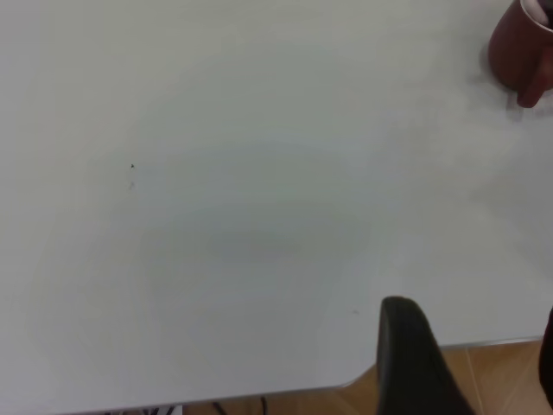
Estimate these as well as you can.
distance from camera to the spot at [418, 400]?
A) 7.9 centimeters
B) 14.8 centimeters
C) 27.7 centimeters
A
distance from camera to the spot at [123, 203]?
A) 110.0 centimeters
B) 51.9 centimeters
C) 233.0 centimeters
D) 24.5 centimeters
B
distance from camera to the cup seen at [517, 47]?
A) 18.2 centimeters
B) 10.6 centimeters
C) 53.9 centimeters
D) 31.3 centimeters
C
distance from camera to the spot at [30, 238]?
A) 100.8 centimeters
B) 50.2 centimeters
B
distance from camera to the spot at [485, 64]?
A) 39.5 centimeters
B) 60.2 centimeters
B
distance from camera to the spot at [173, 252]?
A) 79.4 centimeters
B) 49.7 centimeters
B
